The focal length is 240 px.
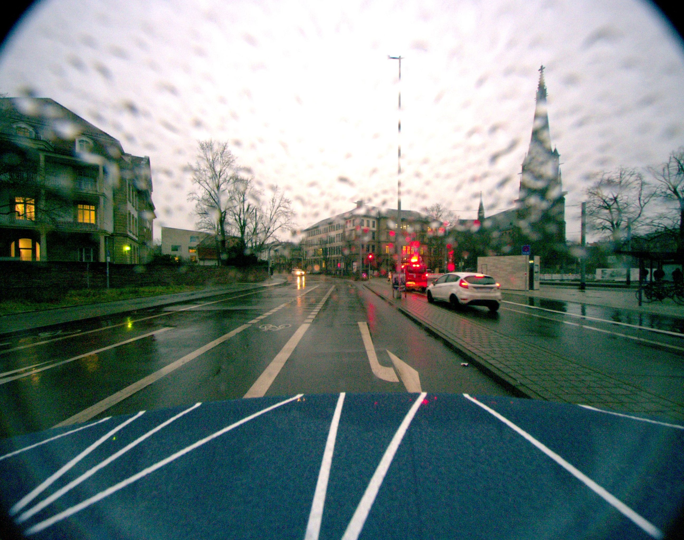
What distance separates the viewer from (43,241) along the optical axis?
1080 inches

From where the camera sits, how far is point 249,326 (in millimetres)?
7638

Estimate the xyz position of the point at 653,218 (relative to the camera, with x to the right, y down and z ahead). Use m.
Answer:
(46.42, -8.10, 35.98)

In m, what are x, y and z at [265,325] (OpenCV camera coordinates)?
(-2.49, 1.69, 7.66)

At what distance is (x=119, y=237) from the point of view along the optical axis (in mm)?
31017

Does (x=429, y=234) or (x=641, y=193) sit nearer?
(x=641, y=193)

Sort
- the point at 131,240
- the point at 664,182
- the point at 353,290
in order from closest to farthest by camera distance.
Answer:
the point at 353,290 → the point at 131,240 → the point at 664,182

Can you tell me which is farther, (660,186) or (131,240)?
(660,186)

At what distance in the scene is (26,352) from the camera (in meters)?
5.52

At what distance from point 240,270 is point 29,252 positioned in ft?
81.4

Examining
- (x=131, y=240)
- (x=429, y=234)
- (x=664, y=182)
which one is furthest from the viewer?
(x=429, y=234)

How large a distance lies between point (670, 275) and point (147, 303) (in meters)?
42.7

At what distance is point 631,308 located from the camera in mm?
10727

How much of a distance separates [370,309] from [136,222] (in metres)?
46.9

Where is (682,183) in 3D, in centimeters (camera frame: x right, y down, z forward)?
(4969, -1310, 3523)

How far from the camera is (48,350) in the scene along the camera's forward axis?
18.6ft

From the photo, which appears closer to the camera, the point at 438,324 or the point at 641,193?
the point at 438,324

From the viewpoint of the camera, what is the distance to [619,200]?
42545 millimetres

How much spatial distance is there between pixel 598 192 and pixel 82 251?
80.6 meters

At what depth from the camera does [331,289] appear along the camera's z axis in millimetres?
21276

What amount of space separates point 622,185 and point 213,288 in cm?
6584

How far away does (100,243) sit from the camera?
30.0 meters

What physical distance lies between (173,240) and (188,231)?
17.0 feet
